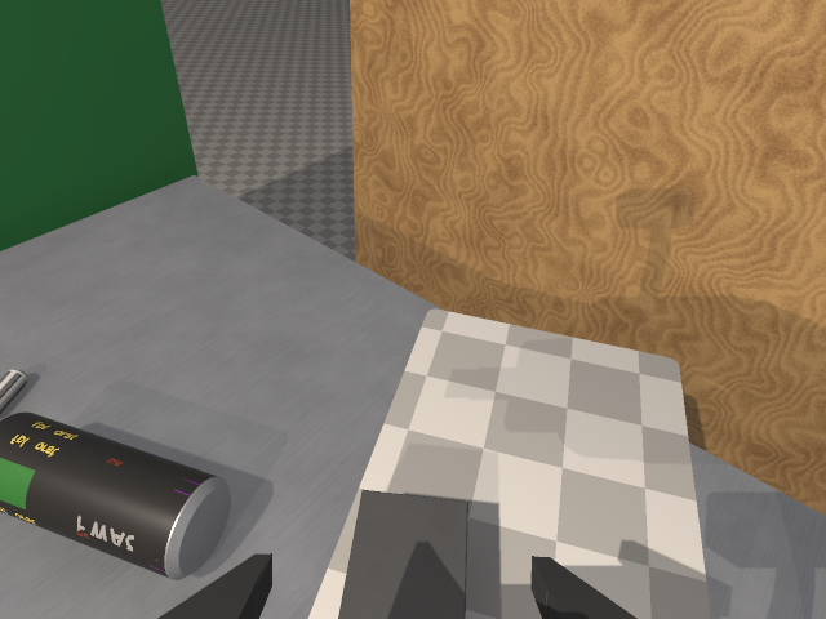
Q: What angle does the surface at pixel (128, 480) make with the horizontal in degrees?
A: 2
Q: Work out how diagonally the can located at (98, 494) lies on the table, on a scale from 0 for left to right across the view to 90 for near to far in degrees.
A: 18
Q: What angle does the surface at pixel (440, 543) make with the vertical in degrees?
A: 90
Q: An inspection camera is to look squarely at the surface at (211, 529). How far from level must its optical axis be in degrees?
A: 0
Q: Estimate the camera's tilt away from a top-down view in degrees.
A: 50
